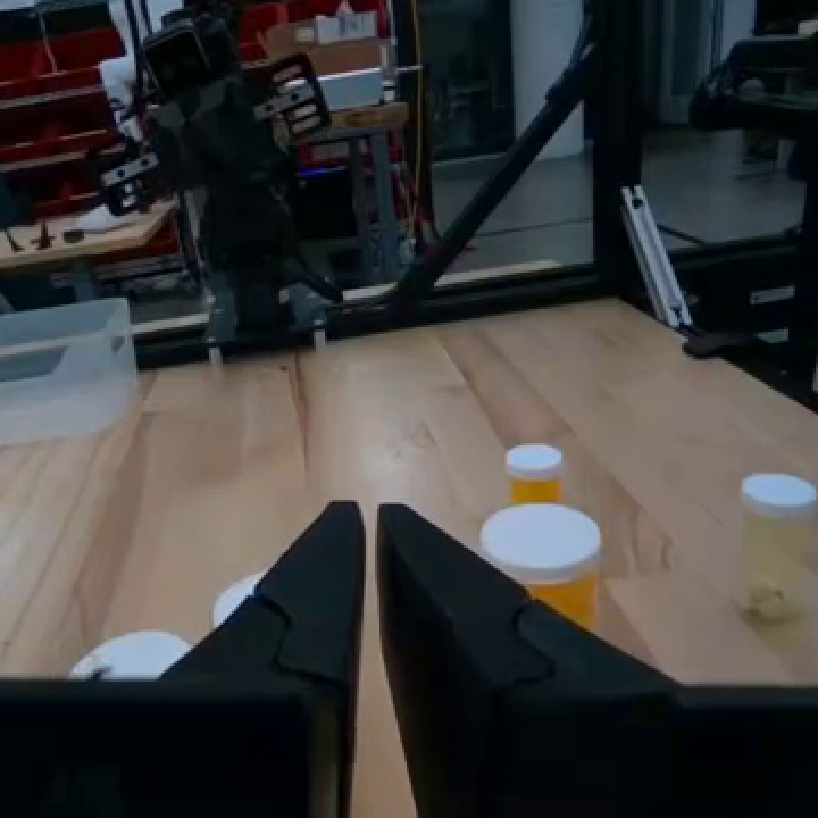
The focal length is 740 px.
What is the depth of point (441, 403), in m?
0.575
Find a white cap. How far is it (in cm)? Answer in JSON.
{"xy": [541, 537], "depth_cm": 29.0}
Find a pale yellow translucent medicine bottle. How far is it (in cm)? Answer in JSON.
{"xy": [778, 496], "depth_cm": 30.0}
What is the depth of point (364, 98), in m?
2.336
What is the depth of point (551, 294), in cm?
75.2
